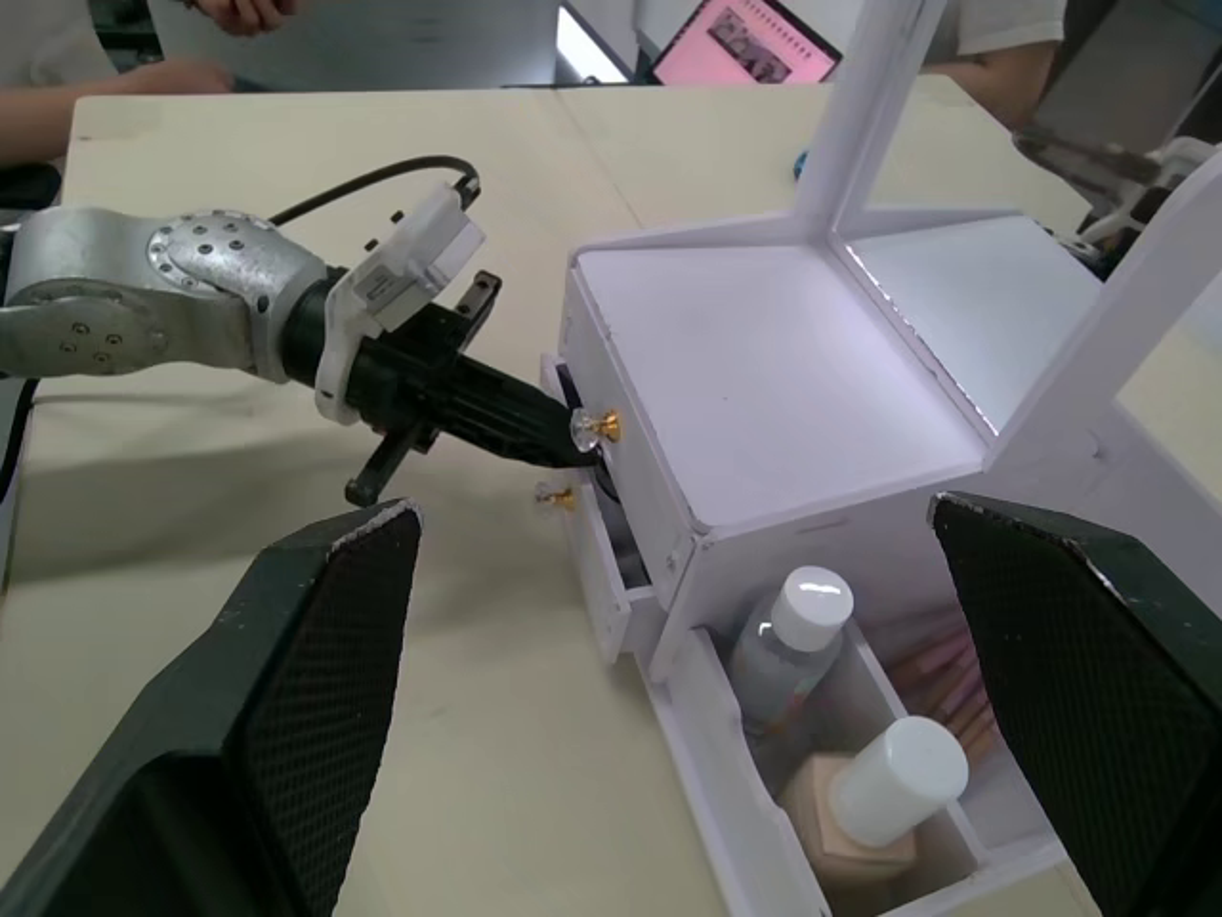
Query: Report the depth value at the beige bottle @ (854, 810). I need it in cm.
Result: 23.4
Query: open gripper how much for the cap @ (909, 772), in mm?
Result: 26
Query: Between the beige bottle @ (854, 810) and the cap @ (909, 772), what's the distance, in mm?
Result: 28
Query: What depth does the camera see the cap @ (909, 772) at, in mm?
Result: 216
